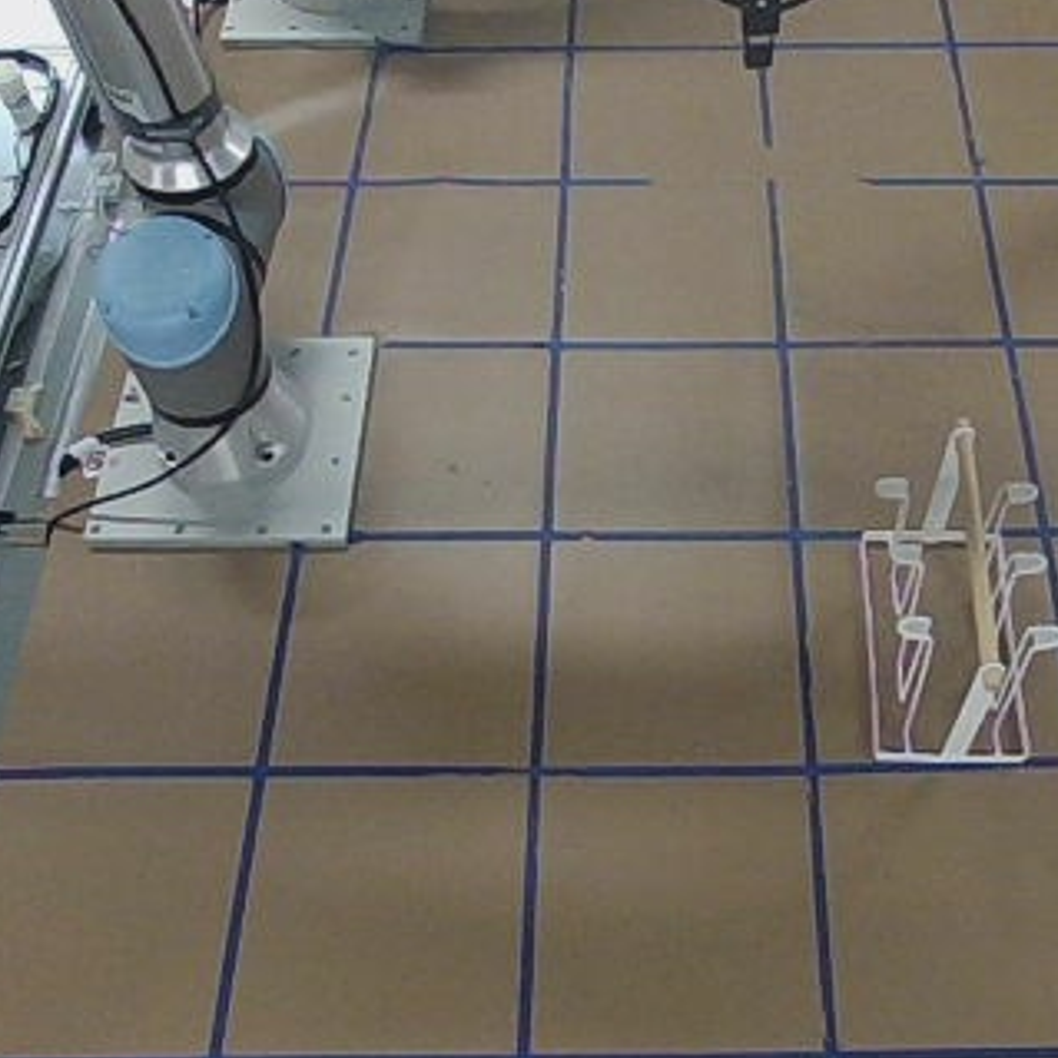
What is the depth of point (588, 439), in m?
1.24
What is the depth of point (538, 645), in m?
1.12
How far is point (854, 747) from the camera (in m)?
1.07
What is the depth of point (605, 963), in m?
0.98
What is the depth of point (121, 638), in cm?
112.6
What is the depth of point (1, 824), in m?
1.04
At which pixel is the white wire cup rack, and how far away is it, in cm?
(953, 671), 110.5 cm
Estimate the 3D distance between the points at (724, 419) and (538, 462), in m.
0.20
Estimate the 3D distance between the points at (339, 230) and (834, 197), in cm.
56.8
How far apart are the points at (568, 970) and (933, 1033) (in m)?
0.29
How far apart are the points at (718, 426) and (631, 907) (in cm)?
50.1
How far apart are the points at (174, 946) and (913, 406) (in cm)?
85.7
